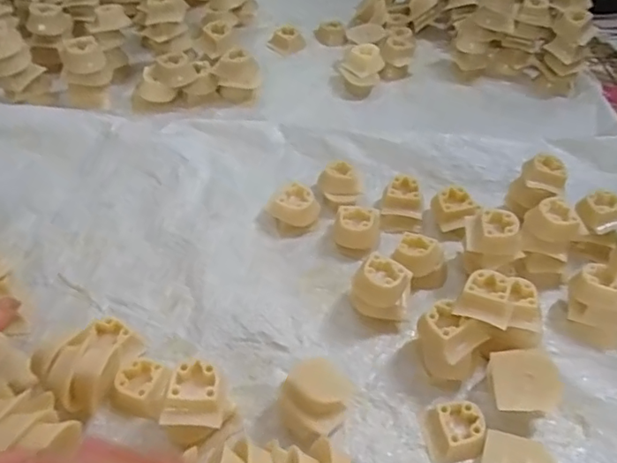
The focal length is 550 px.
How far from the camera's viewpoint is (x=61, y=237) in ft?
1.653

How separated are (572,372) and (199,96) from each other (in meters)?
0.497

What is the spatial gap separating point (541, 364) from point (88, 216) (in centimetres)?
40.9

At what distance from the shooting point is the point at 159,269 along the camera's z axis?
47.7 cm

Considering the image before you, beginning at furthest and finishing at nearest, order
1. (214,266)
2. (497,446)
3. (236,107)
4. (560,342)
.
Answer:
(236,107) > (214,266) > (560,342) > (497,446)

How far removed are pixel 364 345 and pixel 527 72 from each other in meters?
0.478

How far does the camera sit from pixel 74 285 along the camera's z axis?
464 mm

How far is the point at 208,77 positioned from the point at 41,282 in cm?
29.4

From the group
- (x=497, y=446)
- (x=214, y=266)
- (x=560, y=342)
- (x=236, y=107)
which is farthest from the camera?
(x=236, y=107)

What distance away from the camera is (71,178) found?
55.5 cm

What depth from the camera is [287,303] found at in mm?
451

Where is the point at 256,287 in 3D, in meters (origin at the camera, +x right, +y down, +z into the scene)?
(-0.043, 0.047, 0.460)

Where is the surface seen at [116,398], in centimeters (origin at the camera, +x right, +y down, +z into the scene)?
(-13.1, 11.5, 38.6)

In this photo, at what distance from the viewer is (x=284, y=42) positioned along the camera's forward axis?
744mm

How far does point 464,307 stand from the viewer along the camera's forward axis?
386mm

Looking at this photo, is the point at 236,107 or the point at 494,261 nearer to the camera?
the point at 494,261

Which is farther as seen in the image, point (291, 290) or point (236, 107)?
point (236, 107)

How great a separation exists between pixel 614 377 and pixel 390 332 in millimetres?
170

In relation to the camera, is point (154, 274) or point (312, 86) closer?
point (154, 274)

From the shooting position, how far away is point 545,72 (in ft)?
2.283

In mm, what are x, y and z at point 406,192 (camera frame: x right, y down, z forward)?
(93, -37, 513)

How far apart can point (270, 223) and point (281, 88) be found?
0.778 ft

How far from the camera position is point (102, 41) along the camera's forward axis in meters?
0.653
